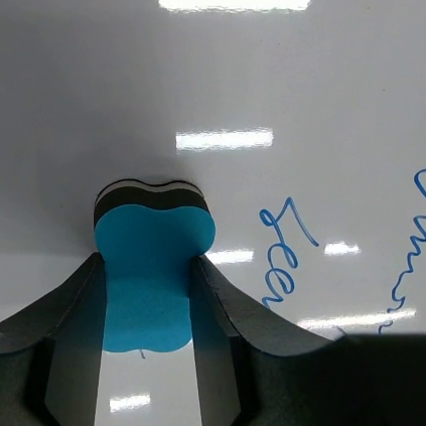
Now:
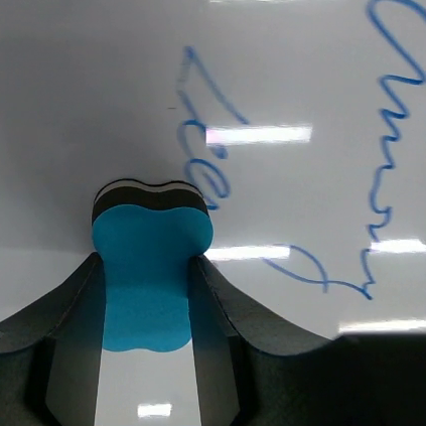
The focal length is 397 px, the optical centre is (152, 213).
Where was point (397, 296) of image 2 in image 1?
hidden
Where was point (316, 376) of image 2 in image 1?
on the gripper
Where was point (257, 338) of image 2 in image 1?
on the gripper
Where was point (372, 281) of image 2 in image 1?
hidden
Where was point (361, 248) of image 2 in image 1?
hidden
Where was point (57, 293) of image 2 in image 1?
on the gripper
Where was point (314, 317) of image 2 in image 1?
hidden
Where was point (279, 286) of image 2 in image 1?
hidden
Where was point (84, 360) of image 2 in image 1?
on the gripper
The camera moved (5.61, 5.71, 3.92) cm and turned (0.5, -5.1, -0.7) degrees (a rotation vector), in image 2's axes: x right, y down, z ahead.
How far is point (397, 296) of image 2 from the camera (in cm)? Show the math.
In image 1: hidden, so can't triangulate
Depth ≈ 17.8 cm
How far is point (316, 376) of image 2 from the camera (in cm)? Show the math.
In image 1: it moves with the camera, so can't triangulate
Depth ≈ 4.0 cm
